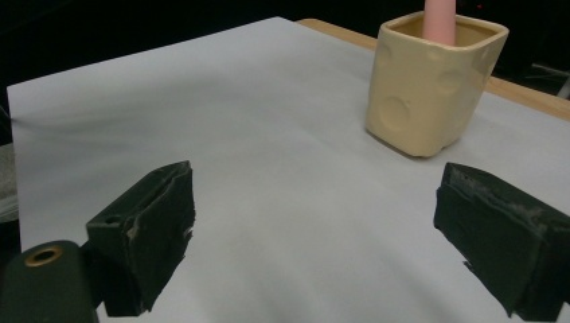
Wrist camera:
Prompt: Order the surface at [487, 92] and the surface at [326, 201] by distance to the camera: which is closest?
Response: surface at [326, 201]

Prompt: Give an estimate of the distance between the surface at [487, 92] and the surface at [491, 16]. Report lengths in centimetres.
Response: 146.1

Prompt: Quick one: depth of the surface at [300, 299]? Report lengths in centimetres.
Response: 18.8

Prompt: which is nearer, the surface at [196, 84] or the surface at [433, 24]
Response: surface at [433, 24]

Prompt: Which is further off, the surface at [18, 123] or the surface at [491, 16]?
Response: surface at [491, 16]

